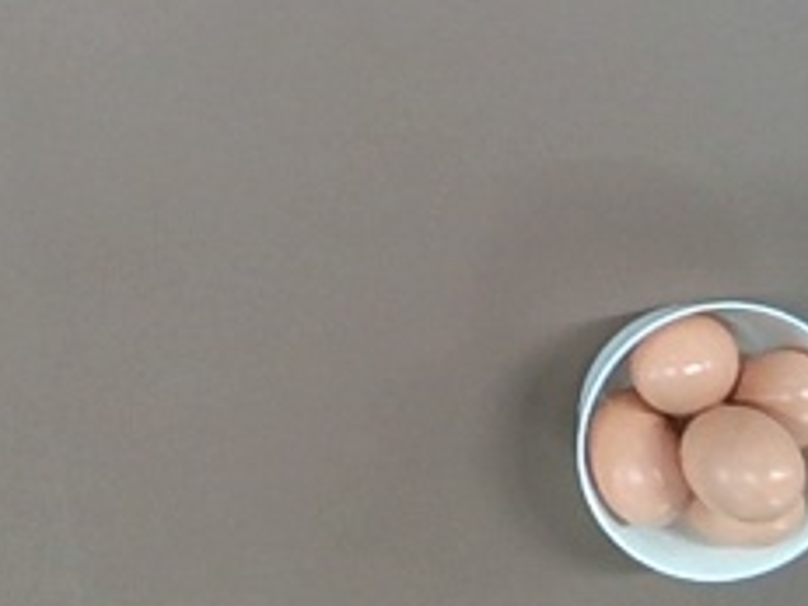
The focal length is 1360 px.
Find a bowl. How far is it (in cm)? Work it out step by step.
Position in the image: (669, 548)
Edges: (722, 303), (722, 579)
Apparent size = 579 − 303 = 276 px
Real size ≈ 11.5 cm
Distance from the camera = focal length × real size / apparent size = 1360 × 11.5 / 276 = 56.7 cm
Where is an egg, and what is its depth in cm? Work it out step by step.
Position in the image: (631, 443)
Edges: (619, 392), (649, 522)
Apparent size = √((649 − 619)² + (522 − 392)²) = 133 px
Real size ≈ 5.3 cm
Distance from the camera = focal length × real size / apparent size = 1360 × 5.3 / 133 = 54.2 cm
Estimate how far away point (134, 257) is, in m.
0.582
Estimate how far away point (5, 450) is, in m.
0.593
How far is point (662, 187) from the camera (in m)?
0.581
